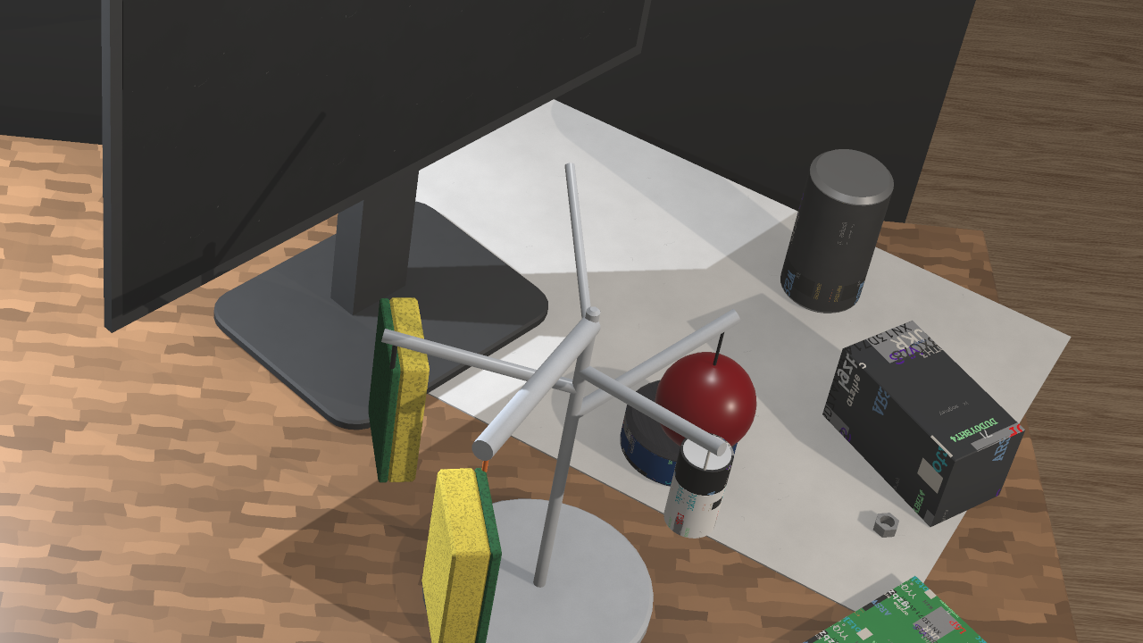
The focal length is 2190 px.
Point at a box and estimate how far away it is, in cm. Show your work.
Position in the image: (922, 422)
Edge pixels: (846, 347), (995, 496)
Size in pixels = √((995 - 846)² + (496 - 347)²) = 211 px
Actual size ≈ 15.5 cm
Depth = focal length × actual size / size in pixels = 2190 × 15.5 / 211 = 160.9 cm
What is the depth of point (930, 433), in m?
1.568
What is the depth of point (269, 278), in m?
1.681
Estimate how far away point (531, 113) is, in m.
1.892
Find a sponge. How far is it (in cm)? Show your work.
Position in the image: (397, 394)
Edge pixels: (389, 480), (408, 298)
Size in pixels = √((408 - 389)² + (480 - 298)²) = 183 px
Actual size ≈ 12.2 cm
Depth = focal length × actual size / size in pixels = 2190 × 12.2 / 183 = 146.0 cm
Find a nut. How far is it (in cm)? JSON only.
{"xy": [888, 521], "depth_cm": 159.4}
